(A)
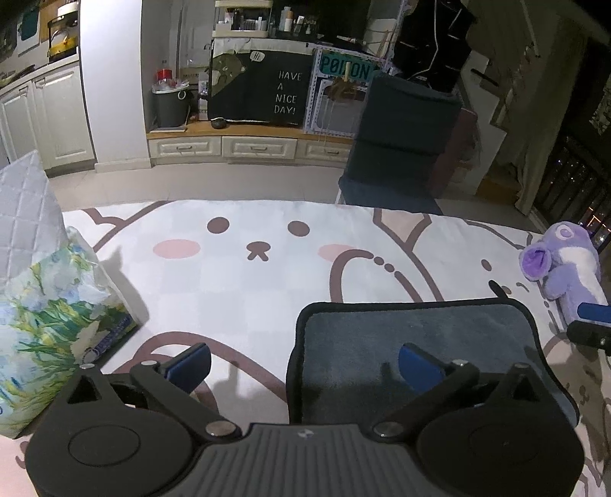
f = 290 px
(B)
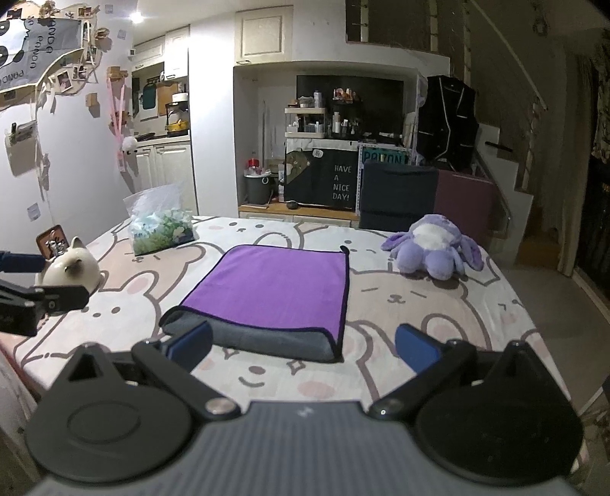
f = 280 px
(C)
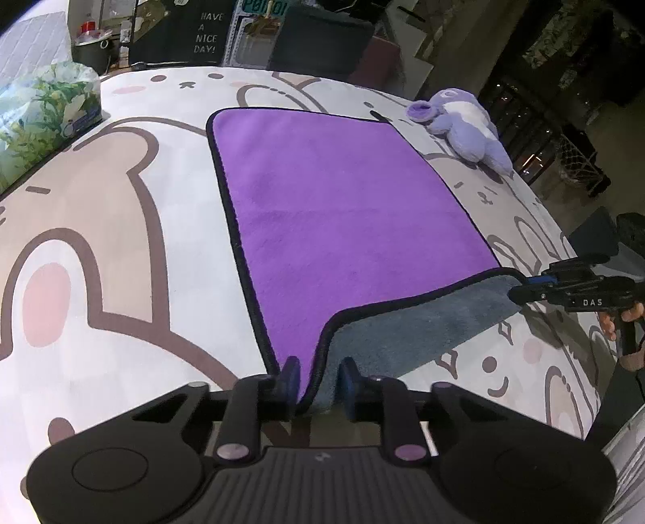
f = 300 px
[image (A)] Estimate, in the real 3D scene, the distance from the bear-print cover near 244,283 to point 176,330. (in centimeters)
7.4 cm

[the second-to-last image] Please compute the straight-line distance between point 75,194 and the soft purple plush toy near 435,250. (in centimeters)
128.7 cm

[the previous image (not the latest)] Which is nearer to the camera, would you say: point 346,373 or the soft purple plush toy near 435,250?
point 346,373

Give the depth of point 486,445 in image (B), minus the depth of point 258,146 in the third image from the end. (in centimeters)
-162.4 cm

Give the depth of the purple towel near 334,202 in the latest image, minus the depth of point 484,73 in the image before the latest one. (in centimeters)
-123.8 cm

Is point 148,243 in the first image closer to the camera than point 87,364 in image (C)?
no

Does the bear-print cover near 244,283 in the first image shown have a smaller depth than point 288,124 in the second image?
yes

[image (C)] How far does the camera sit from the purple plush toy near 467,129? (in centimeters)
42.0 cm

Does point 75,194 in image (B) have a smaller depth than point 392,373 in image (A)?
no

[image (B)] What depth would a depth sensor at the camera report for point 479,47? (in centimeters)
139.5 cm

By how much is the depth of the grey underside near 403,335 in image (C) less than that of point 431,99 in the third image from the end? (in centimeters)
56.0 cm

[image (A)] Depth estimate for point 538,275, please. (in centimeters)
32.5 cm

